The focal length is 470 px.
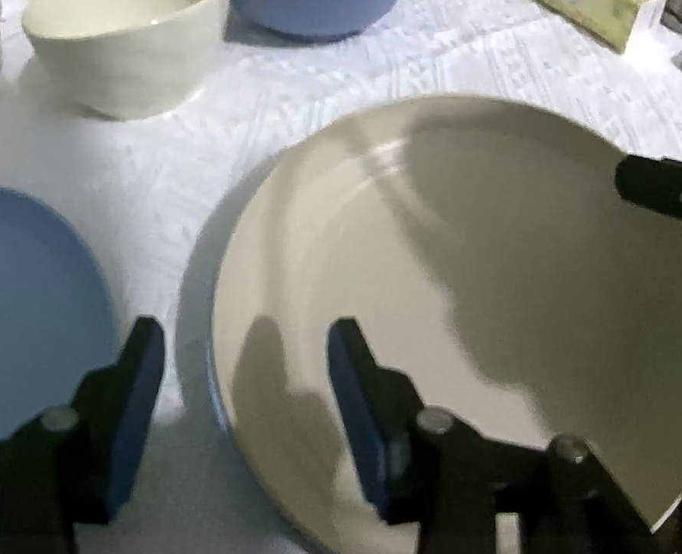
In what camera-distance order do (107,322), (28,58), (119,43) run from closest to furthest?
(107,322) → (119,43) → (28,58)

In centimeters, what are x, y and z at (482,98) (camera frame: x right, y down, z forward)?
(6.6, -7.7, 19.6)

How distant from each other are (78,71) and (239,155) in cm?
9.3

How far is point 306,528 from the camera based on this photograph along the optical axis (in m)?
0.112

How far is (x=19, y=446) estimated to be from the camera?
6.3 centimetres

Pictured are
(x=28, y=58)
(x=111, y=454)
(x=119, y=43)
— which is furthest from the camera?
(x=28, y=58)

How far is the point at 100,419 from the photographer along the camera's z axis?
3.05 inches

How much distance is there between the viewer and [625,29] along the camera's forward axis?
292 millimetres

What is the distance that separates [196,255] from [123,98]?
0.323 feet

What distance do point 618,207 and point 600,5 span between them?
0.765 ft

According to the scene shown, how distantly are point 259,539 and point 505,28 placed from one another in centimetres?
35.8

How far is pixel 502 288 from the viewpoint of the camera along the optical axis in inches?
7.28

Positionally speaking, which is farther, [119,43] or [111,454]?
[119,43]

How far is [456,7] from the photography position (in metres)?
0.327

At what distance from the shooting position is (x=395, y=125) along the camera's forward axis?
0.197 meters

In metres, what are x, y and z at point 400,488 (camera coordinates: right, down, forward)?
(0.012, 0.037, 0.076)

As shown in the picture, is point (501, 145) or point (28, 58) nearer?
point (501, 145)

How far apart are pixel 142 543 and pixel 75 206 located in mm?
155

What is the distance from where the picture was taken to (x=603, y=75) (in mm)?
290

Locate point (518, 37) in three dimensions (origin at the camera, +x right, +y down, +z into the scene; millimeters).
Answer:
(143, -172, 308)

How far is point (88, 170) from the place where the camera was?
0.690 feet

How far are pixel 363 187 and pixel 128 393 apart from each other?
136 millimetres

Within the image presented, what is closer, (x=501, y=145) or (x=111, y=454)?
(x=111, y=454)
